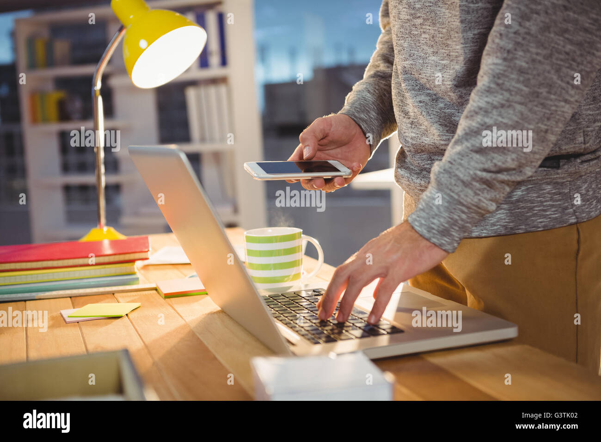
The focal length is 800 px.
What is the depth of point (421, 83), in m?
1.023
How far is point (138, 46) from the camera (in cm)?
124.4
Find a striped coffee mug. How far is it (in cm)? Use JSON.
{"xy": [278, 256], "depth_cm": 101.9}
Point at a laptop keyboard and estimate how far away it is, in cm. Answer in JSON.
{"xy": [315, 328], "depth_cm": 82.5}
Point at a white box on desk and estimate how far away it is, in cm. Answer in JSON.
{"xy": [320, 378], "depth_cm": 63.2}
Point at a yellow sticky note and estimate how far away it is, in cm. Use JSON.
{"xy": [105, 310], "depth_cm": 96.8}
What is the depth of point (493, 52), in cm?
82.6
